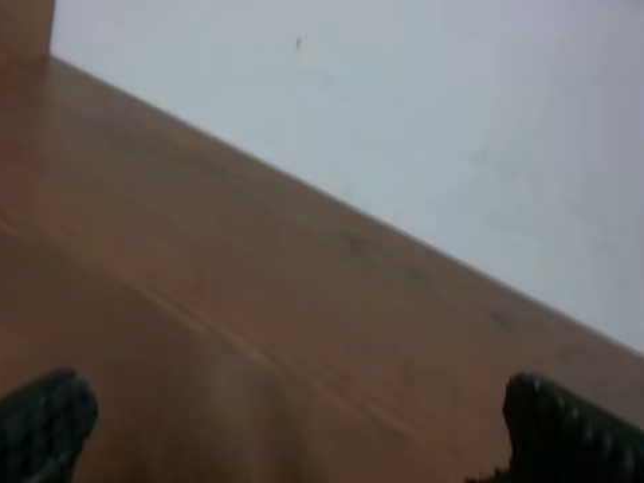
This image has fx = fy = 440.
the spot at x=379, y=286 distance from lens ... 481 millimetres
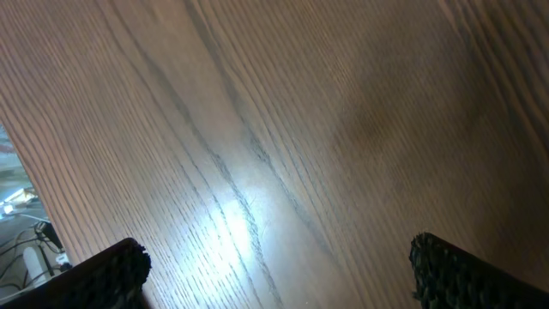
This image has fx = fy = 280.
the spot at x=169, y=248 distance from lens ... 284 millimetres
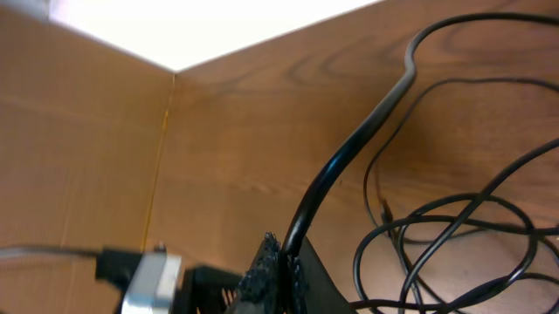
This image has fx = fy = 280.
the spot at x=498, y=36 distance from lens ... 357 millimetres
